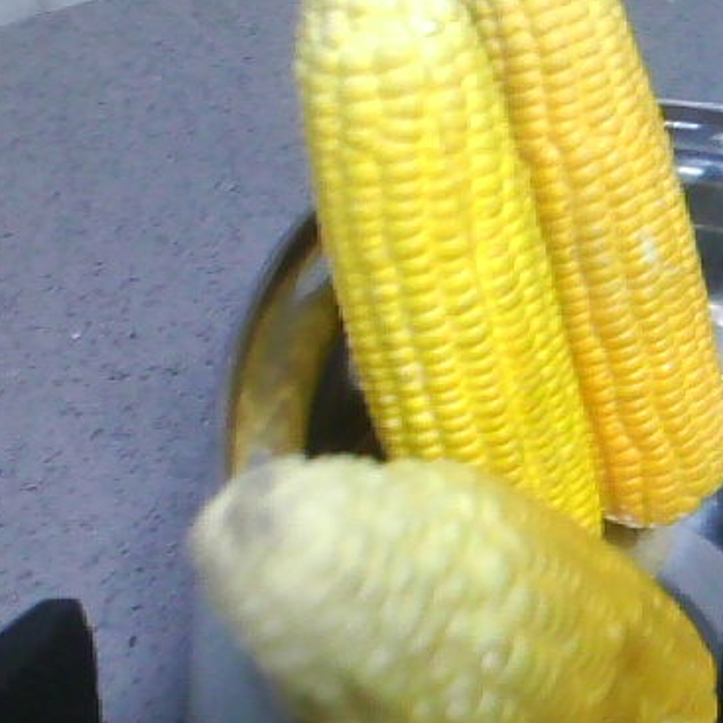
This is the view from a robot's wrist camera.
The three-part move needed to put the fingertips on the corn @ 444,290 is 9 mm right, 19 mm up and 98 mm forward.
